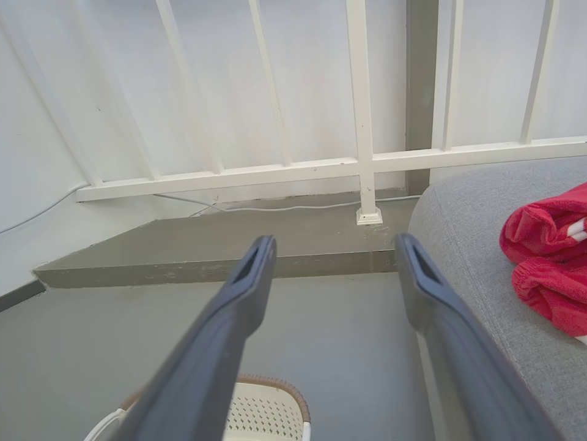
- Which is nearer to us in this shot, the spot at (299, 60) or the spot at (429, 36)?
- the spot at (429, 36)
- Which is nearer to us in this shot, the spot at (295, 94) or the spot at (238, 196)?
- the spot at (295, 94)
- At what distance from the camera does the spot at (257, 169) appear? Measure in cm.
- 81.3 cm
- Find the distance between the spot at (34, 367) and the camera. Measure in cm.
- 72.7 cm
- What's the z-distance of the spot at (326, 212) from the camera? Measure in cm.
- 91.3 cm
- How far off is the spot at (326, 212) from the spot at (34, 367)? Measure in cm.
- 80.8 cm
